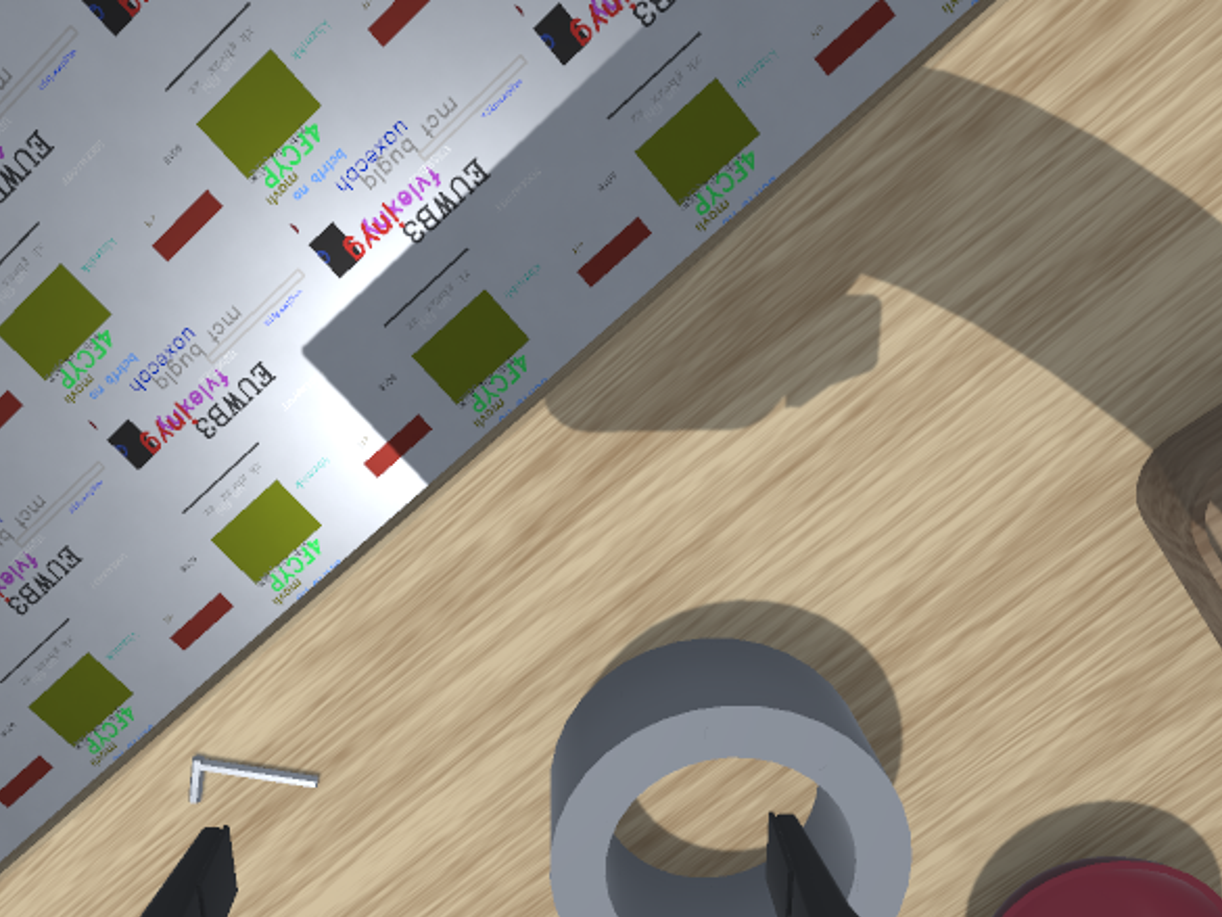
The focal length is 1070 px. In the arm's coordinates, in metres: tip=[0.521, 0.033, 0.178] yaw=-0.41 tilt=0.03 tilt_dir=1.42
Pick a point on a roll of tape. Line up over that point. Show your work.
Roll of tape: at (700, 721)
Where the gripper would land: (524, 546)
Gap right in the image: about 0.051 m
Gap up in the image: about -0.038 m
Image right, in the arm's axes = (cos(yaw), sin(yaw)) = (cos(-0.41), sin(-0.41)) = (0.917, -0.399)
Image up, in the arm's axes = (-sin(yaw), cos(yaw)) = (0.399, 0.917)
Move = gap right * image right + gap up * image up = 0.051 * (0.917, -0.399) + (-0.038) * (0.399, 0.917) = (0.032, -0.055) m
Target = tip + move = (0.521, 0.033) + (0.032, -0.055) = (0.553, -0.022) m
Distance to move = sqrt(0.032^2 + (-0.055)^2) = 0.064 m
Lined up already (within 0.02 m)? 0.064 >= 0.02, so no
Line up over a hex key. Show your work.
Hex key: at (241, 771)
Where the gripper would land: (524, 546)
Gap right in the image: about -0.098 m
Gap up in the image: about -0.078 m
Image right, in the arm's axes = (cos(yaw), sin(yaw)) = (cos(-0.41), sin(-0.41)) = (0.917, -0.399)
Image up, in the arm's axes = (-sin(yaw), cos(yaw)) = (0.399, 0.917)
Move = gap right * image right + gap up * image up = -0.098 * (0.917, -0.399) + (-0.078) * (0.399, 0.917) = (-0.121, -0.032) m
Target = tip + move = (0.521, 0.033) + (-0.121, -0.032) = (0.400, 0.001) m
Distance to move = sqrt((-0.121)^2 + (-0.032)^2) = 0.125 m
Lined up already (within 0.02 m)? 0.125 >= 0.02, so no
